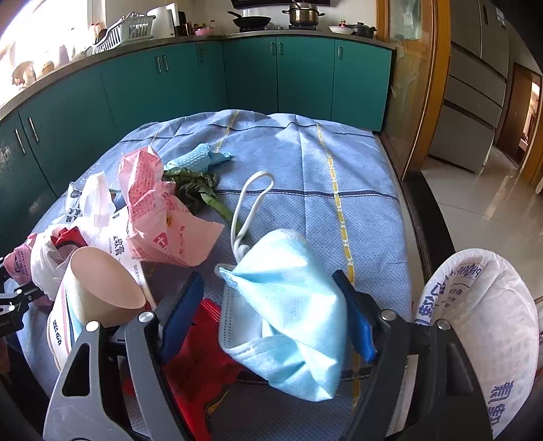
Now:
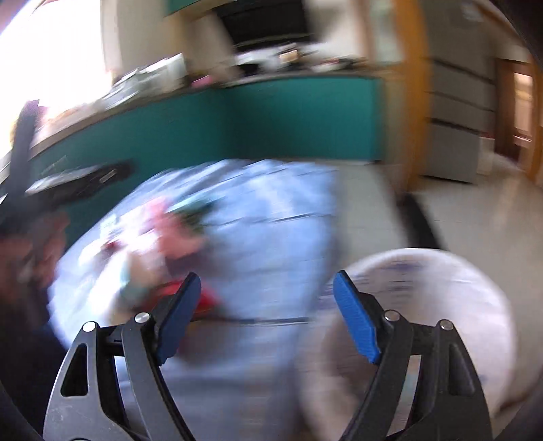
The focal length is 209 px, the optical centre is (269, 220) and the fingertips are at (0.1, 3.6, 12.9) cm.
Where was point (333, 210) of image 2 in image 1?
[387, 187]
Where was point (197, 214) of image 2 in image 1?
[205, 176]
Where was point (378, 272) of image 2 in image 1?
[452, 274]
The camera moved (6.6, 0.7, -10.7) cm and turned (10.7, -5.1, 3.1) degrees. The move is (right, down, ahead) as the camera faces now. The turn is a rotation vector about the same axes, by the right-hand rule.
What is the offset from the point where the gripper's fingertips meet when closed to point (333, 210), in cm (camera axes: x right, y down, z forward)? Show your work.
Same point in image 1: (387, 187)
Lens distortion: too large to triangulate
Estimated depth ≈ 33.1 cm
Right of the camera ≈ 10.5 cm
Down from the camera ≈ -1.6 cm
Offset = (right, down, depth) - fingertips = (10.5, -1.6, 33.1) - (0.1, 3.6, 12.9) = (10.4, -5.2, 20.2) cm
Between the fingers? no
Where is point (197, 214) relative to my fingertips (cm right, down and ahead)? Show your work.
Same point in image 1: (205, 176)
Lens distortion: small
With the camera's turn undone = (205, 176) rotated by (-10.7, 5.1, -3.1) degrees = (225, 219)
Parallax in x = 225 - 197 = 28 px
Pixels from centre = 225 - 269 = -44 px
Depth = (focal length · move right - pixels from centre · move ahead) / parallax = (209 · 6.6 - (-44) · (-10.7)) / 28 = (1379.4 - 470.8) / 28 = 908.6 / 28 = 32.5 cm
Right of the camera ≈ -11.6 cm
Down from the camera ≈ -0.9 cm
Offset = (right, down, depth) - fingertips = (-11.6, -0.9, 32.5) - (0.1, 3.6, 12.9) = (-11.7, -4.5, 19.6) cm
Between the fingers? no
